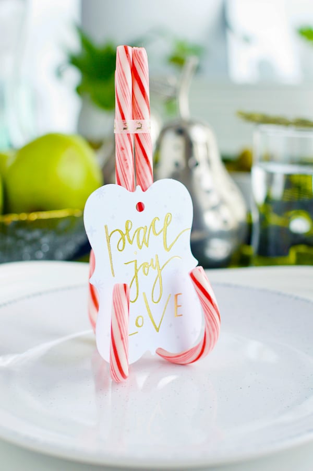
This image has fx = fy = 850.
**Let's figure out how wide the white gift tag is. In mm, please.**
48

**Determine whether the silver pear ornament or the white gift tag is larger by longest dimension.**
silver pear ornament

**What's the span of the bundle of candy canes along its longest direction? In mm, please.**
147

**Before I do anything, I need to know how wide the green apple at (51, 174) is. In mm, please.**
64

